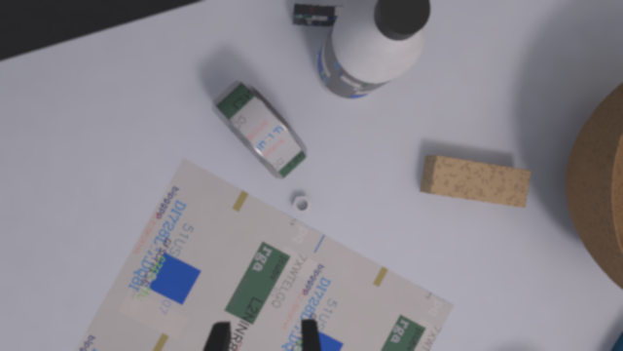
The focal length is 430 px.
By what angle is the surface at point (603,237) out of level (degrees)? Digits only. 83
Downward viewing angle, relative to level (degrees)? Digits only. 83
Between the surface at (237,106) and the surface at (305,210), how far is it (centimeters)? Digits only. 12.5
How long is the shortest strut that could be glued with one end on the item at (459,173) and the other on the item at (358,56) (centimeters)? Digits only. 8.1
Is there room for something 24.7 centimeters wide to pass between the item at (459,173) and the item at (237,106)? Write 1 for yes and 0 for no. 0
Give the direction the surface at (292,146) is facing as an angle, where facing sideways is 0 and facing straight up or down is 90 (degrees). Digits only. 50
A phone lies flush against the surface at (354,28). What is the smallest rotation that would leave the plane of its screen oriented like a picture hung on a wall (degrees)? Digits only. 29
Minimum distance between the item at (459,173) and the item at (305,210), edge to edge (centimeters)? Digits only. 10.6
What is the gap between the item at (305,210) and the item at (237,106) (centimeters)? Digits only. 3.1
